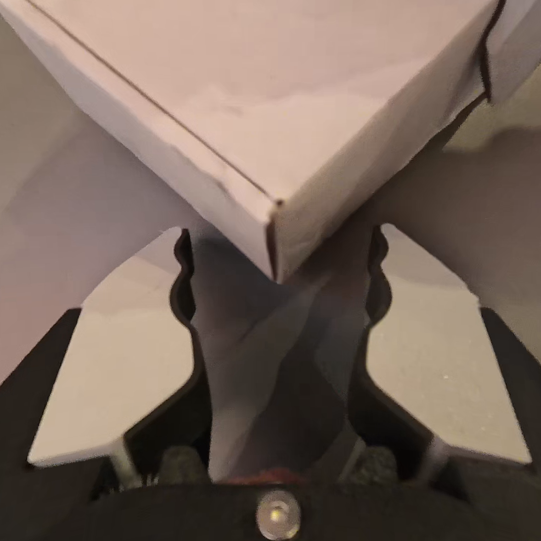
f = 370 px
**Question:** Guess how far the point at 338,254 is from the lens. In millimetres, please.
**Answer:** Roughly 152 mm.

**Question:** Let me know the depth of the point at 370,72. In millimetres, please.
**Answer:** 81 mm or so.

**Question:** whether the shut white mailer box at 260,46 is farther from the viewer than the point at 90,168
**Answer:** nope

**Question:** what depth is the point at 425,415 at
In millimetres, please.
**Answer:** Depth: 65 mm.

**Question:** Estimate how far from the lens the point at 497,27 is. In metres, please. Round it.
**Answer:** That's 0.09 m.

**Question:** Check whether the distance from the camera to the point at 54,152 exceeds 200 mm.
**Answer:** nope

